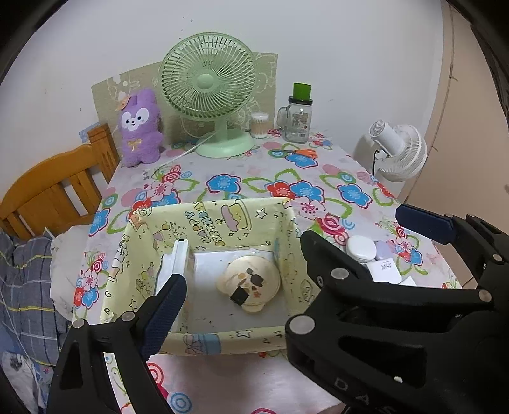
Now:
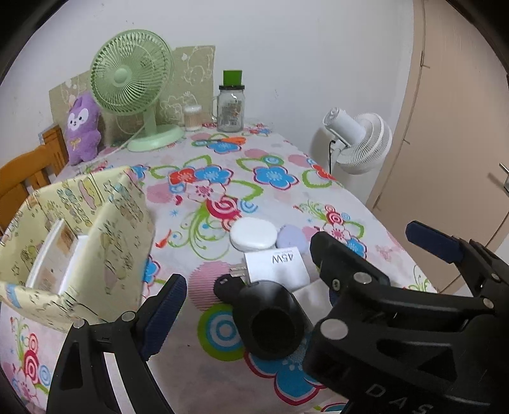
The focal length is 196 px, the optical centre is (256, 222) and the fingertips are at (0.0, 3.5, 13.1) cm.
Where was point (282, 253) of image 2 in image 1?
[385, 262]
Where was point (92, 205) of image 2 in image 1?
[233, 228]
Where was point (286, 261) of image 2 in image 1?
[388, 268]
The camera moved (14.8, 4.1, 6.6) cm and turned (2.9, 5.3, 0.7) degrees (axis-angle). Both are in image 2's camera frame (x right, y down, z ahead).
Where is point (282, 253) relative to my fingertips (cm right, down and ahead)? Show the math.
Match in image 1: (385, 262)
Lens distortion: too large to triangulate
Depth by eye ≈ 19.4 cm
Right of the camera = (x − centre x) × depth / focal length = (282 − 256) × 19.4 / 196 = 2.6 cm
Down from the camera = (y − centre y) × depth / focal length = (253 − 222) × 19.4 / 196 = 3.1 cm
From the fingertips = (right, down, depth) − fingertips = (2.6, 3.1, 19.4) − (0.0, 3.5, 13.1) = (2.6, -0.4, 6.3) cm
Between the fingers? no
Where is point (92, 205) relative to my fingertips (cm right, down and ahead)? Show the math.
Match in image 1: (233, 228)
Lens distortion: too large to triangulate
Depth by eye ≈ 17.6 cm
Right of the camera ≈ -20.0 cm
Down from the camera ≈ -2.0 cm
From the fingertips = (right, down, depth) − fingertips = (-20.0, -2.0, 17.6) − (0.0, 3.5, 13.1) = (-20.0, -5.5, 4.5) cm
Between the fingers? no
